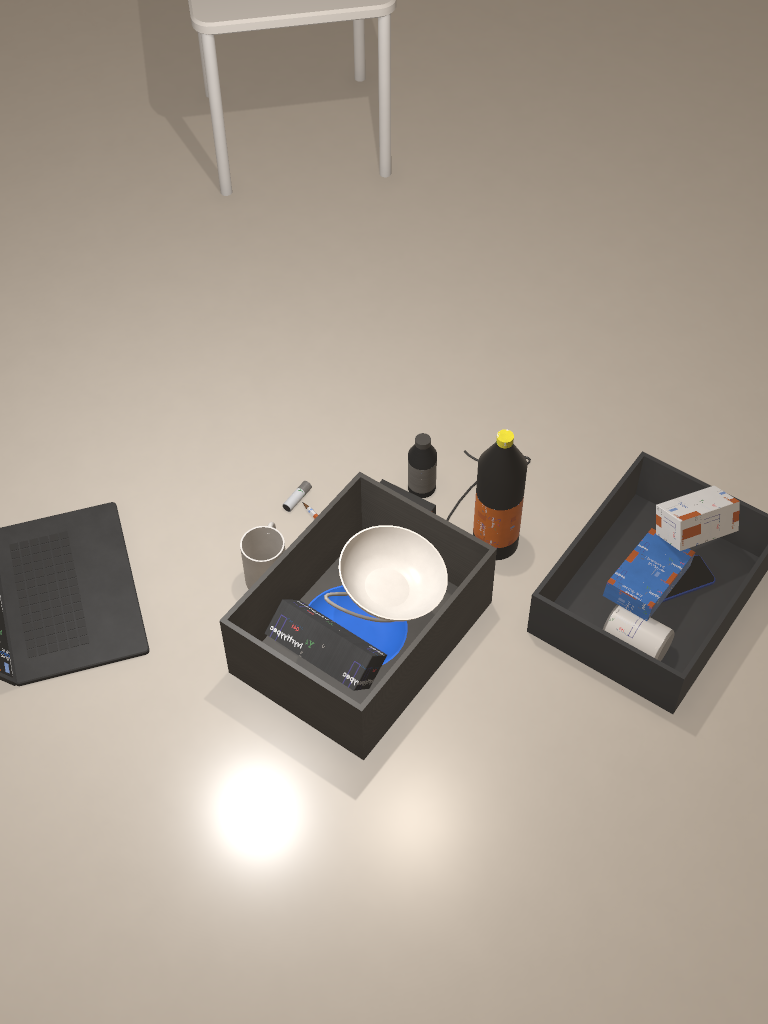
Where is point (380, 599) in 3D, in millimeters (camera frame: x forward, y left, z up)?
(2461, 6, -153)

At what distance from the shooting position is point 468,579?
95.87 inches

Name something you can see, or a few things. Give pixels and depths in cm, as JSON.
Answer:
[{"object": "can", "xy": [640, 632], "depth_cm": 248.1}, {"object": "box", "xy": [648, 575], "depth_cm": 251.3}]

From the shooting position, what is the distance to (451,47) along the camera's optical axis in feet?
12.01

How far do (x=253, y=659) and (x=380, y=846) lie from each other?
0.38 meters

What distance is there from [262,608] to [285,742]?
23.8 centimetres

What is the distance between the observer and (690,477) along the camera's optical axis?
263.3 centimetres

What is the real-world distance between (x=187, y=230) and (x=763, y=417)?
1.36 metres

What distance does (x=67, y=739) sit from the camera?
8.013 feet

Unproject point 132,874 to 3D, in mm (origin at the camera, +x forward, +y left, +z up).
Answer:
(2292, 409, -590)

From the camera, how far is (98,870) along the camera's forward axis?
7.534ft

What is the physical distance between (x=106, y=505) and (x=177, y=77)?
1.39 meters

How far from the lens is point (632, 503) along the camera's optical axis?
9.004 feet

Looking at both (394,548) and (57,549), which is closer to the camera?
(394,548)

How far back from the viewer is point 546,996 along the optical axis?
2.17 metres

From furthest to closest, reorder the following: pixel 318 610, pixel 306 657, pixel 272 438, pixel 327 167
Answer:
pixel 327 167, pixel 272 438, pixel 318 610, pixel 306 657

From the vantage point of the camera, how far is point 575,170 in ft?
11.02

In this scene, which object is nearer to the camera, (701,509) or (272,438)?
(701,509)
